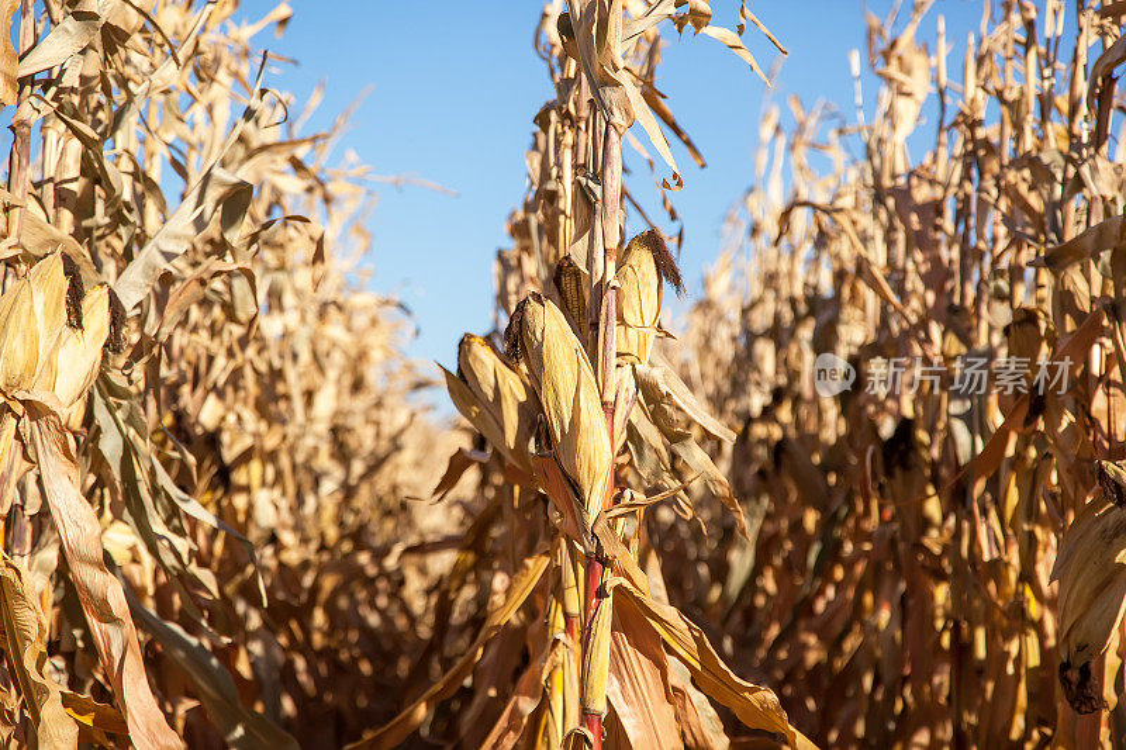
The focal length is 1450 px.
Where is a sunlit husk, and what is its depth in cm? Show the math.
Position in the image: (565, 396)
Edge pixels: (531, 294), (601, 503)
Apparent size = sqrt((601 - 531)^2 + (503 - 294)^2) = 220 px
True size: about 21.0 cm
Depth = focal length * true size / apparent size = 1450 * 21.0 / 220 = 138.4 cm
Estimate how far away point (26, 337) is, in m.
1.423
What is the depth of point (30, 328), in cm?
142.5
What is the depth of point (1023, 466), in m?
2.004
